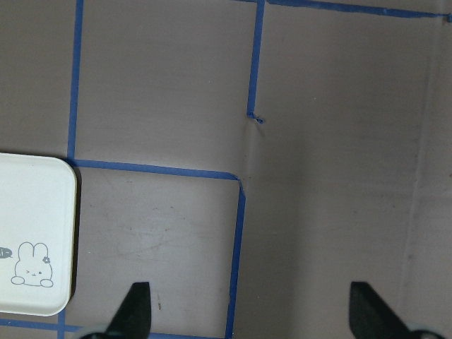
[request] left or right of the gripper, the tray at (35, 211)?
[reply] left
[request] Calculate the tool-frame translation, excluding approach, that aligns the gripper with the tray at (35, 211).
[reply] left: 282 millimeters; down: 32 millimeters
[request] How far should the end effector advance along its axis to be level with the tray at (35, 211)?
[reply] 291 millimeters
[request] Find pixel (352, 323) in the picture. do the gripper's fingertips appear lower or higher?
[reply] higher
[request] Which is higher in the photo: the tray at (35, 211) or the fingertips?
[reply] the tray at (35, 211)
